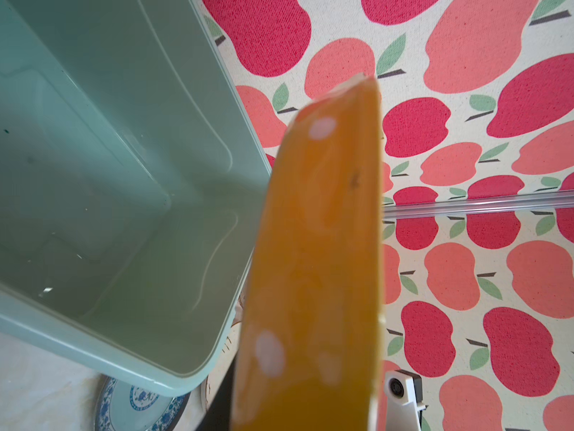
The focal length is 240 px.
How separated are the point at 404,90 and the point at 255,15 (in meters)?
0.29

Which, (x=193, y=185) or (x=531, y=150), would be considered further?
(x=531, y=150)

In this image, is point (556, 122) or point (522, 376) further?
point (522, 376)

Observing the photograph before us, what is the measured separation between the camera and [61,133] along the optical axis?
0.27 m

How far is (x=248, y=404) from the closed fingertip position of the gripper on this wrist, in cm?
4.3

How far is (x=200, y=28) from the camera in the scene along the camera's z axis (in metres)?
0.23

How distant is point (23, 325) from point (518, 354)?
92.6 cm

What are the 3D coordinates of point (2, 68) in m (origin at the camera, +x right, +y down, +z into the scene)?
(-0.285, -0.137, 0.228)

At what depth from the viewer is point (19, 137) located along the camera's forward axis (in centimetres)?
23.3

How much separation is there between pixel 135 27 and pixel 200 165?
15.3 cm

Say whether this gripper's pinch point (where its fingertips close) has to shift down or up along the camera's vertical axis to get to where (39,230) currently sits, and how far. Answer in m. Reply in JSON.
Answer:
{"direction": "up", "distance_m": 0.035}

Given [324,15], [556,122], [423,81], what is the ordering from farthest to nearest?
[556,122]
[423,81]
[324,15]

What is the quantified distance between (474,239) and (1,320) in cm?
95.8

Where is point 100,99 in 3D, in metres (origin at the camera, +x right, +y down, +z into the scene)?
(-0.232, -0.135, 0.290)

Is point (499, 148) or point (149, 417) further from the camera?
point (499, 148)

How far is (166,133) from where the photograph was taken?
30.7 centimetres

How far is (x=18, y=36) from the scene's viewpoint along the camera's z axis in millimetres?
241

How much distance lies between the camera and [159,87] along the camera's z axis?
26.7 centimetres

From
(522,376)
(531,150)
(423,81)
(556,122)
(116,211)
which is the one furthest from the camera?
(522,376)

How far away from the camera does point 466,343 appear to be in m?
0.69

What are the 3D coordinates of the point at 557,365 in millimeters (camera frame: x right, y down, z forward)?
(644, 333, 604)

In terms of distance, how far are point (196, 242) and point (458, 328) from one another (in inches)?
30.12

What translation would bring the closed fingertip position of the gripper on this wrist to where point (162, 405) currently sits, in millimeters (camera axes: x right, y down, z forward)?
(-186, 221, 271)

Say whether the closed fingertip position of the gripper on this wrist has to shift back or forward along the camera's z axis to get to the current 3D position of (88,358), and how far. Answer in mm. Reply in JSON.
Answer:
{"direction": "forward", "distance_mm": 34}

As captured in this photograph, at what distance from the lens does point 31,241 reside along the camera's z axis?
0.23 meters

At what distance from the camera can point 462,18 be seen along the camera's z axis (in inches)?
13.60

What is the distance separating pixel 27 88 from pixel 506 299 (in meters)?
1.03
